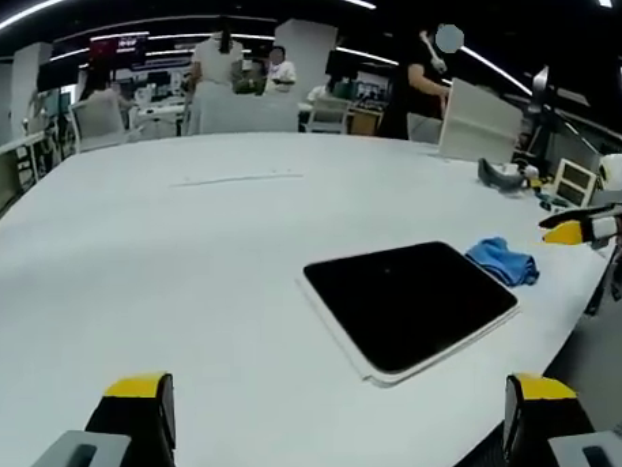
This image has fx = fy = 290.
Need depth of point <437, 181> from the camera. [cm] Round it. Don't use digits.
Seventy-seven centimetres.
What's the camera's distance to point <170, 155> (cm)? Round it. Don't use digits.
Eighty-five centimetres.
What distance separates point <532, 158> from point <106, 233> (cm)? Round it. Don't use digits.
Two hundred sixteen centimetres.
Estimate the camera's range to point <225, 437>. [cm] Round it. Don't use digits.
Fifteen centimetres.
